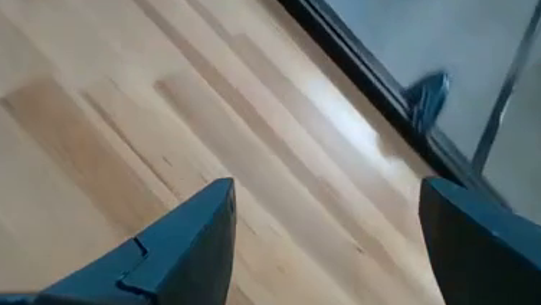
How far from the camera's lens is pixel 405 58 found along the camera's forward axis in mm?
2154

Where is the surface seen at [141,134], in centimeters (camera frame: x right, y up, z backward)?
(-9.0, 1.3, -33.1)

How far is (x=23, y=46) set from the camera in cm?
31.1

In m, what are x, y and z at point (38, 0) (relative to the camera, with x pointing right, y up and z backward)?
(-0.165, 0.108, -0.329)

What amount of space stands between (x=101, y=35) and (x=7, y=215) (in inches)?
5.74

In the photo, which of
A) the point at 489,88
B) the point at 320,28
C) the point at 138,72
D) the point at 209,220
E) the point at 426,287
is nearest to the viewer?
the point at 209,220

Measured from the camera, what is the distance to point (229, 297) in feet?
1.04

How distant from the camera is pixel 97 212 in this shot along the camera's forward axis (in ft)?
0.97

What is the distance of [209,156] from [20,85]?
5.24 inches

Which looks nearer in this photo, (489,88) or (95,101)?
(95,101)

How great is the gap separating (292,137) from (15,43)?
0.720 ft

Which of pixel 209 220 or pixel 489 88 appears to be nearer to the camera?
pixel 209 220

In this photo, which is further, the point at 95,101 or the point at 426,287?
the point at 426,287

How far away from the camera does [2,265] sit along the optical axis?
0.26 m

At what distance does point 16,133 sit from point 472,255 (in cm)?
28.1

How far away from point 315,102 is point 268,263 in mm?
164

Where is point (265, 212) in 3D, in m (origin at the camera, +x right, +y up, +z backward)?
(-0.003, -0.045, -0.359)

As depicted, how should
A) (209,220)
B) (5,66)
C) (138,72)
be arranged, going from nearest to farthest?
1. (209,220)
2. (5,66)
3. (138,72)

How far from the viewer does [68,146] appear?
0.30m

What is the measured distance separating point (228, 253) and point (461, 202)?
4.7 cm

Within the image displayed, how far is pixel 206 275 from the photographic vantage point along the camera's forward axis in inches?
3.15

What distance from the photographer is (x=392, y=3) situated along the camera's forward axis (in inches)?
90.85

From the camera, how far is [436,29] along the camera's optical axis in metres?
2.45
